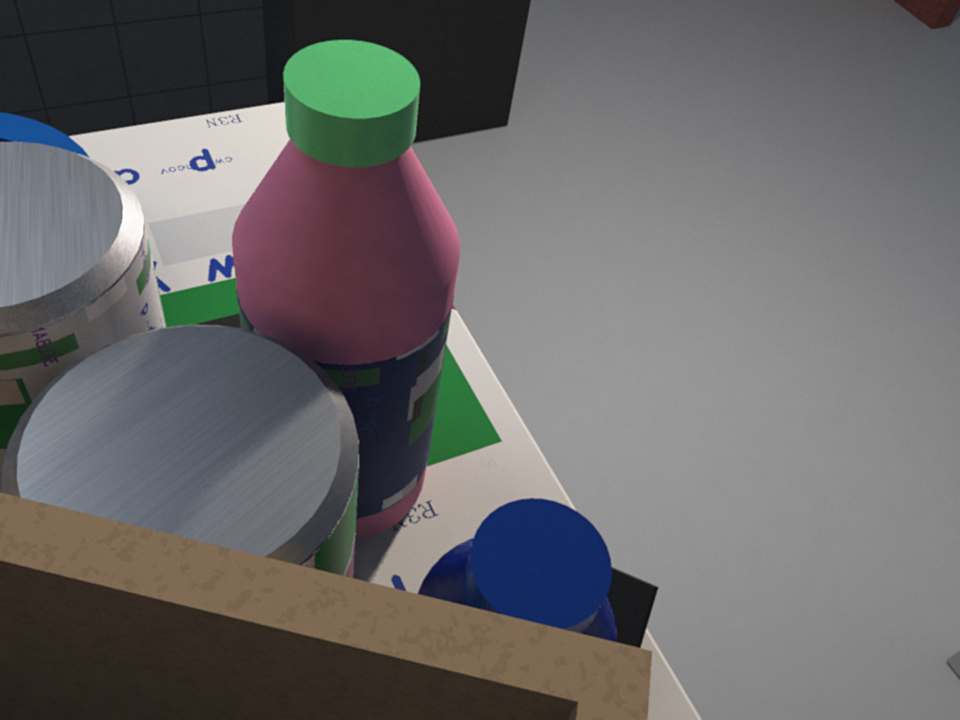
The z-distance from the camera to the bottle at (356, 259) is 21.0 cm.
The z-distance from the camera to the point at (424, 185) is 21.9 cm.
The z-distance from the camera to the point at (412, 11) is 138.1 cm.
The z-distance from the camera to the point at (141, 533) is 11.2 cm.
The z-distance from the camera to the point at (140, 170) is 40.4 cm.
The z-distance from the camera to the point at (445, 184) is 152.8 cm.
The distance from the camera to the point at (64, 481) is 18.1 cm.
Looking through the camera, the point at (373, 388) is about 23.8 cm away.
